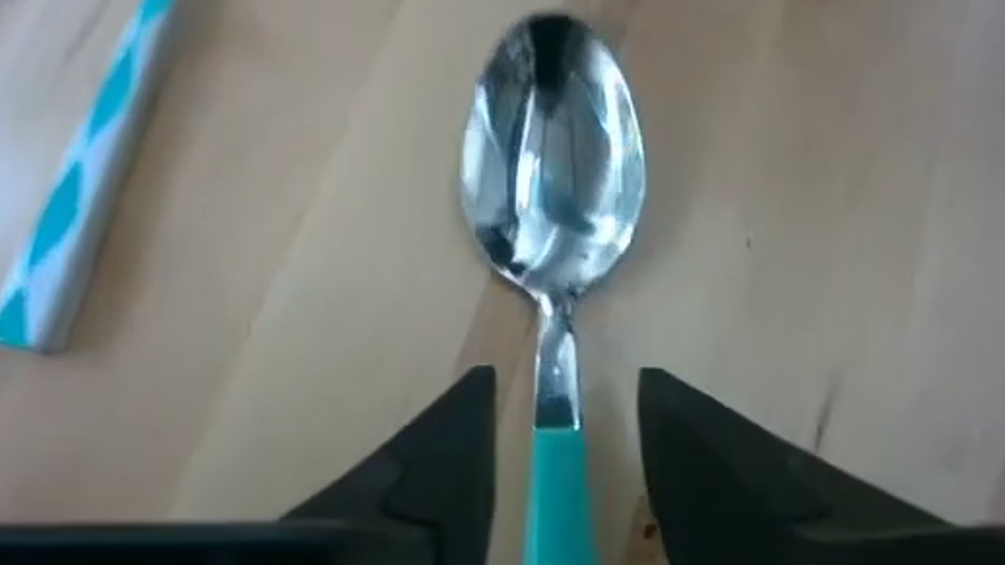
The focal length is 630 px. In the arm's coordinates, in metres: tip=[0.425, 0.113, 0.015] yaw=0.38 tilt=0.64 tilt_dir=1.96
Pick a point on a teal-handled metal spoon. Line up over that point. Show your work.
Teal-handled metal spoon: at (548, 220)
Spot straight below the gripper: (564, 402)
Gap right in the picture ≈ -0.003 m
Gap up in the picture ≈ 0.033 m
Picture right, in the arm's axes = (cos(yaw), sin(yaw)) = (cos(0.38), sin(0.38)) = (0.929, 0.371)
Picture up, in the arm's axes = (-sin(yaw), cos(yaw)) = (-0.371, 0.929)
Move = gap right × picture right + gap up × picture up = -0.003 × (0.929, 0.371) + 0.033 × (-0.371, 0.929) = (-0.015, 0.030) m
Goal = tip + move = (0.425, 0.113) + (-0.015, 0.030) = (0.410, 0.143) m
Distance to move = √((-0.015)² + 0.030²) = 0.034 m
Lined up to begin with (within 0.02 m)? 0.034 ≥ 0.02, so no
